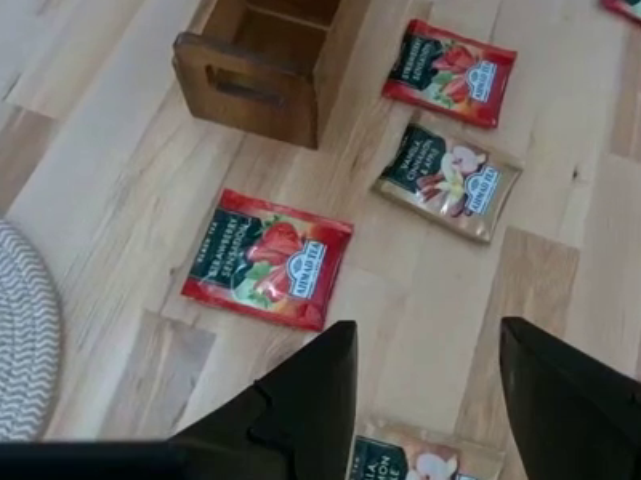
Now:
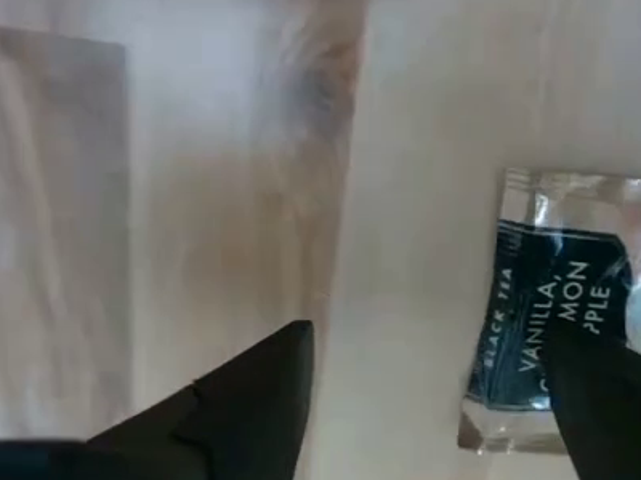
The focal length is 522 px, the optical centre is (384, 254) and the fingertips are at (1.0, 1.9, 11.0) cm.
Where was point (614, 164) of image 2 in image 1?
[402, 416]
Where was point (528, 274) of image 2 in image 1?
[364, 459]
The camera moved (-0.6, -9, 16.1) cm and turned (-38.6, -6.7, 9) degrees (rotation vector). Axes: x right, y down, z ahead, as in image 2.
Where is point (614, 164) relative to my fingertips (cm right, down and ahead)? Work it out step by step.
Same point in image 1: (402, 416)
Lens distortion: small
Corrected for the turn = (402, 416) rotated by (38.6, 6.7, -9) degrees = (464, 40)
Disparity in x = 464 − 614 = -150 px
Pixels from centre = 464 − 384 = 80 px
Depth = (focal length × move right − pixels from centre × move ahead) ÷ disparity = (522 × (-0.6) − 80 × 16.1) ÷ (-150) = (-313.2 − 1288) ÷ (-150) = -1601.2 ÷ (-150) = 10.7 cm
Right of the camera = (x − centre x) × depth ÷ focal length = (614 − 384) × 10.7 ÷ 522 = 4.7 cm
Down from the camera = (y − centre y) × depth ÷ focal length = (164 − 254) × 10.7 ÷ 522 = -1.8 cm
Offset = (right, down, depth) − fingertips = (4.7, -1.8, 10.7) − (1.0, 1.9, 11.0) = (3.7, -3.7, -0.3) cm
Between the fingers? no
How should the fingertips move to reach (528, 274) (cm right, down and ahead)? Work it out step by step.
Same point in image 1: (364, 459)
Lens distortion: small
Corrected for the turn = (364, 459) rotated by (38.6, 6.7, -9) degrees = (430, 90)
Disparity in y = 90 − 274 = -184 px
Pixels from centre = 90 − 254 = -164 px
Depth = (focal length × move down − pixels from centre × move ahead) ÷ disparity = (522 × (-9) − (-164) × 16.1) ÷ (-184) = (-4698 − (-2640.4)) ÷ (-184) = -2057.6 ÷ (-184) = 11.2 cm
Right of the camera = (x − centre x) × depth ÷ focal length = (528 − 384) × 11.2 ÷ 522 = 3.1 cm
Down from the camera = (y − centre y) × depth ÷ focal length = (274 − 254) × 11.2 ÷ 522 = 0.4 cm
Offset = (right, down, depth) − fingertips = (3.1, 0.4, 11.2) − (1.0, 1.9, 11.0) = (2.1, -1.5, 0.2) cm
Between the fingers? maybe
